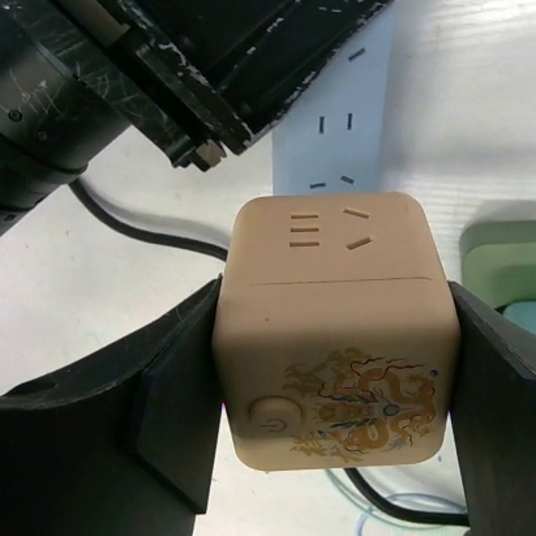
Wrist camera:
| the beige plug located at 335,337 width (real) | 2.1 inches |
